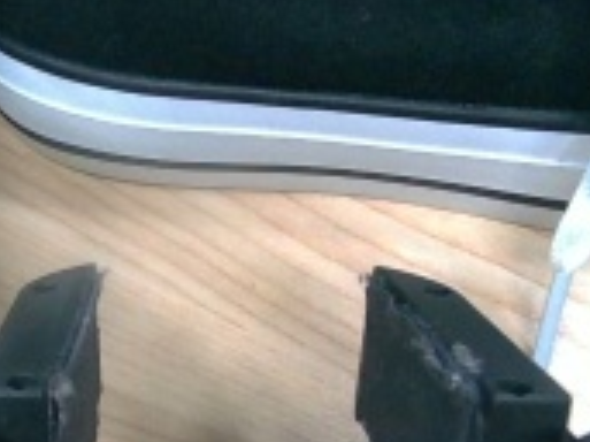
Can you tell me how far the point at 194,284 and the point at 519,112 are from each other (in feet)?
0.216

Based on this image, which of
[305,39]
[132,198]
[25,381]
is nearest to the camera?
[25,381]

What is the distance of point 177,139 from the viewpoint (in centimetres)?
14.1

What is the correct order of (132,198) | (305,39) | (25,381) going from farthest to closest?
(132,198) > (305,39) > (25,381)

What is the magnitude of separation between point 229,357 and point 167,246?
0.027m

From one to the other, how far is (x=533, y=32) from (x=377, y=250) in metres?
0.049

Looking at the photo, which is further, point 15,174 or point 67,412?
point 15,174

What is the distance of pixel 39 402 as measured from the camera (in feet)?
0.223

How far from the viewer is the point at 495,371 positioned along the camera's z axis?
0.079 metres

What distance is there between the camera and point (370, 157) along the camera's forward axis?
146mm

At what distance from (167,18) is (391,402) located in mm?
72

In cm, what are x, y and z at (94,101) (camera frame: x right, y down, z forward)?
(-3.6, -2.2, 13.4)

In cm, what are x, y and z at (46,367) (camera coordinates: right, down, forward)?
(-2.5, 1.5, 7.3)

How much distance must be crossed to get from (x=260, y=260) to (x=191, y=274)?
1.4 cm

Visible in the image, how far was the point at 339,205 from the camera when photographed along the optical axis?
0.162 metres

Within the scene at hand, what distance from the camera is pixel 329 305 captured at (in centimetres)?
15.0

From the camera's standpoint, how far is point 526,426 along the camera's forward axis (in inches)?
2.96

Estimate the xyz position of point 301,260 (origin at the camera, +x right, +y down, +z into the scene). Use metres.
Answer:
(0.001, 0.008, 0.155)

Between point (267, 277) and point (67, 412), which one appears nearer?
point (67, 412)

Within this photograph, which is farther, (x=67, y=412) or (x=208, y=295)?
(x=208, y=295)

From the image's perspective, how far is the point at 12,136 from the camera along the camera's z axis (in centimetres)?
16.3

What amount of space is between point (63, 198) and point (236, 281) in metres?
0.042

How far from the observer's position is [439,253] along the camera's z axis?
0.159m
